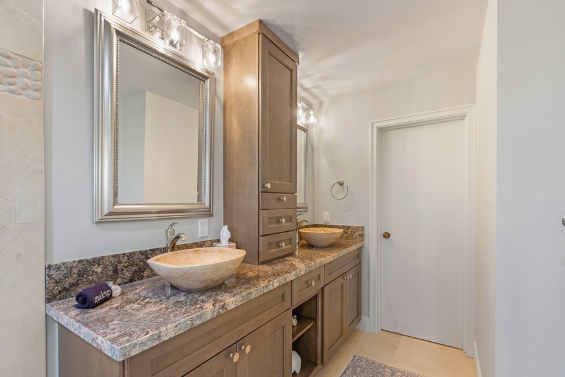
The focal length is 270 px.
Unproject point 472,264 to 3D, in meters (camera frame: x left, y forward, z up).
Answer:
(-1.60, 2.31, -0.64)

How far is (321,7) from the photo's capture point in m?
1.66

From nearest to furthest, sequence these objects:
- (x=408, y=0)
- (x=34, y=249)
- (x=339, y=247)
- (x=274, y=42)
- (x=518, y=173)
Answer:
(x=34, y=249), (x=518, y=173), (x=408, y=0), (x=274, y=42), (x=339, y=247)

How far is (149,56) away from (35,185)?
0.85 meters

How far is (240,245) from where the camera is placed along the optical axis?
1792 millimetres

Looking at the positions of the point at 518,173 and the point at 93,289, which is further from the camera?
the point at 518,173

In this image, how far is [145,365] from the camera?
33.8 inches

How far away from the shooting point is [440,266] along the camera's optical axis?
8.29 feet

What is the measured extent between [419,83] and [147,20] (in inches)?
90.1

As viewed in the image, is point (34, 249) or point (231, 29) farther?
point (231, 29)

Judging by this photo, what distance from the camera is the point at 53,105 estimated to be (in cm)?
112

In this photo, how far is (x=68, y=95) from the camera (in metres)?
1.17

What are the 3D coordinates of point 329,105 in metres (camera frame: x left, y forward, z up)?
(-0.53, 3.05, 0.93)

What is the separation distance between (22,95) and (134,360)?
103cm

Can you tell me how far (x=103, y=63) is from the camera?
4.15 feet

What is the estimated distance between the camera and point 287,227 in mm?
2006

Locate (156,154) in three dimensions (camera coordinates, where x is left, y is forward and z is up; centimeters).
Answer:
(70, 151, 19)

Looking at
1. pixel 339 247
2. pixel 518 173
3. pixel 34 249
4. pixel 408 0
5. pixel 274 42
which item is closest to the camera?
pixel 34 249

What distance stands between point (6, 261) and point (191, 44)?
4.69 ft

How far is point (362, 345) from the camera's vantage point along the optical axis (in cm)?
247

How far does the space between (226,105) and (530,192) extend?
175 centimetres

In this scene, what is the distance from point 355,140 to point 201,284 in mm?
2227

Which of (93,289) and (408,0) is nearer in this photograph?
(93,289)
